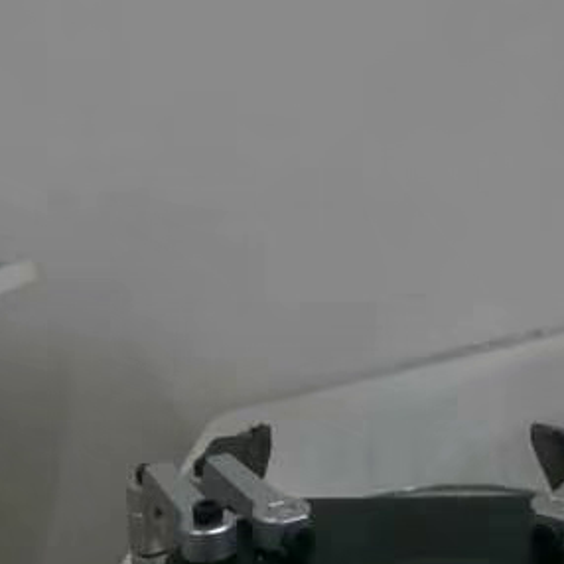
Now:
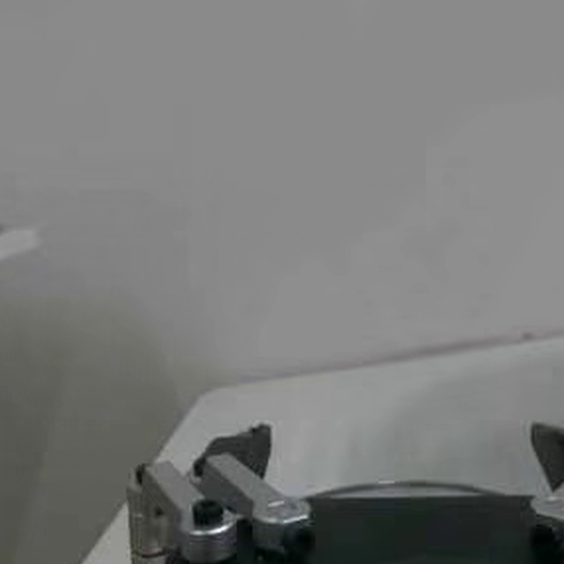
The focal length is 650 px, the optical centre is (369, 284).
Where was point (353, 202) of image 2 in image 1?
[351, 211]
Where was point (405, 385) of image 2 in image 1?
[417, 391]
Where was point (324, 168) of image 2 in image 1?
[319, 179]
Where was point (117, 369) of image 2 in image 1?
[124, 399]
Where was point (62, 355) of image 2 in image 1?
[67, 389]
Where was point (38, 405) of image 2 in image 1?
[46, 442]
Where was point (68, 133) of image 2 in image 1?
[59, 164]
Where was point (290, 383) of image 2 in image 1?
[301, 399]
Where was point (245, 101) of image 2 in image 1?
[235, 118]
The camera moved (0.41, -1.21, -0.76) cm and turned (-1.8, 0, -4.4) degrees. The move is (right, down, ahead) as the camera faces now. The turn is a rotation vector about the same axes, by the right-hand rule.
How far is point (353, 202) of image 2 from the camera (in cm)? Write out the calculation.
In image 1: (351, 211)
Lens distortion: small
Corrected for the turn = (351, 211) rotated by (1.8, 0, 4.4) degrees = (357, 189)
Parallax in y = 189 - 202 = -13 px
Pixels from centre = 189 - 284 = -95 px
Depth = (focal length * move down - pixels from centre * move ahead) / parallax = (650 * (-1.21) - (-95) * (-0.76)) / (-13) = (-786.5 - 72.2) / (-13) = -858.7 / (-13) = 66.1 cm
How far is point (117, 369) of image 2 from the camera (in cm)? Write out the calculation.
In image 1: (124, 399)
Lens distortion: small
Corrected for the turn = (124, 399) rotated by (1.8, 0, 4.4) degrees = (118, 359)
Parallax in y = 359 - 369 = -10 px
Pixels from centre = 359 - 284 = 75 px
Depth = (focal length * move down - pixels from centre * move ahead) / parallax = (650 * (-1.21) - 75 * (-0.76)) / (-10) = (-786.5 - (-57)) / (-10) = -729.5 / (-10) = 73.0 cm
